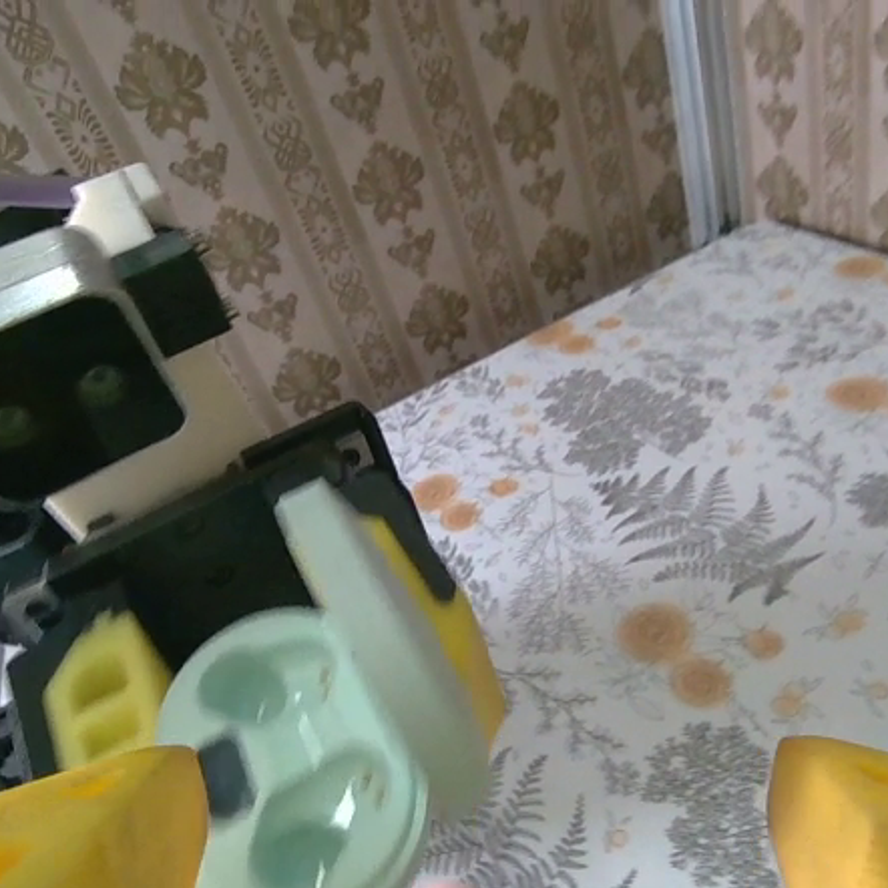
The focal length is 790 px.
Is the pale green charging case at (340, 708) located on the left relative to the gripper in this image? Yes.
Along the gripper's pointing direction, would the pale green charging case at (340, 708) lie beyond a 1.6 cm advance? Yes.
